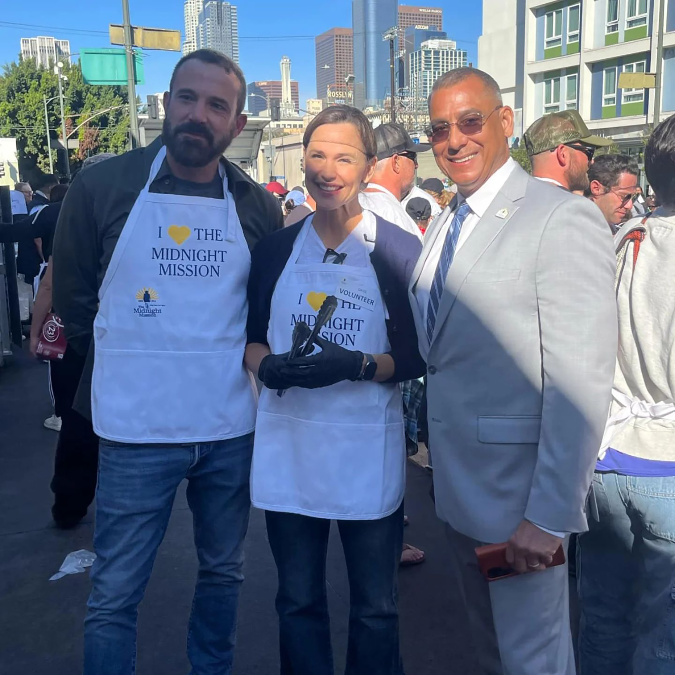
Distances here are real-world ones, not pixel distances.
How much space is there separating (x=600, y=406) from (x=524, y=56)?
4100 cm

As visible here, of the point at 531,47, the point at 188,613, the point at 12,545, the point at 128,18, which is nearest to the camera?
the point at 188,613

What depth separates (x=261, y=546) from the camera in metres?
4.03

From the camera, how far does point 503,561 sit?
1.91 metres

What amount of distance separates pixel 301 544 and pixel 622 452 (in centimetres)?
99

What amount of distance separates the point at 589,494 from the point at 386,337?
75cm

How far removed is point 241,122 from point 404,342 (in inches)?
39.1

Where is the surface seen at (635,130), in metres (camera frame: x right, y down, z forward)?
(12.92, -8.96, 32.22)

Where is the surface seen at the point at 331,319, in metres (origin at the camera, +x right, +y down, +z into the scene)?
(-0.02, -0.05, 2.26)

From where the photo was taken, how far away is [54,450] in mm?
5629

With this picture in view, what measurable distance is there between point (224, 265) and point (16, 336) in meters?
7.17

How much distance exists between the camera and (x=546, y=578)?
6.37ft

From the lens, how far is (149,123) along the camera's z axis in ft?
28.3

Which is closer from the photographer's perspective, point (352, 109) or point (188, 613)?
point (352, 109)

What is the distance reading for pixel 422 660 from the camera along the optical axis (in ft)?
9.90

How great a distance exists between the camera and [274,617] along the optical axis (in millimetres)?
3301

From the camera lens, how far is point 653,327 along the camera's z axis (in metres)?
1.93

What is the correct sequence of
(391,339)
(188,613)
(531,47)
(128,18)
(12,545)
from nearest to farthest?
(391,339) → (188,613) → (12,545) → (128,18) → (531,47)

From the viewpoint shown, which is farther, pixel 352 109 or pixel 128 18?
pixel 128 18

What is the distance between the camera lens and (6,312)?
854cm

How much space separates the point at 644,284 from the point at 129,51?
14.1m

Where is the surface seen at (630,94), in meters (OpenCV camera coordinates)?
(12.60, -10.44, 31.92)

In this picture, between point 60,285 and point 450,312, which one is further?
point 60,285
